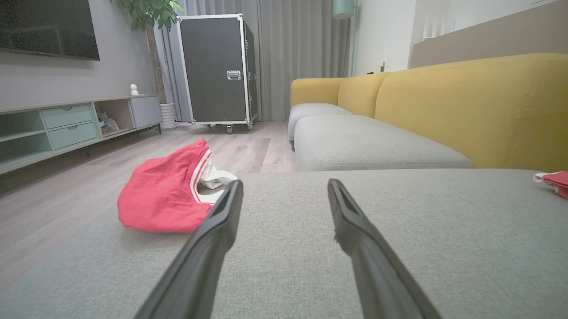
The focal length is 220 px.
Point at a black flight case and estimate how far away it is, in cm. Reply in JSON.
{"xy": [217, 71], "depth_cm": 250.6}
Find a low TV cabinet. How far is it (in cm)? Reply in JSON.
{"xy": [66, 124], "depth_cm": 157.7}
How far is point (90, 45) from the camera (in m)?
2.020
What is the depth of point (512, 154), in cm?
66.1
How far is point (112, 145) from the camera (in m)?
2.286
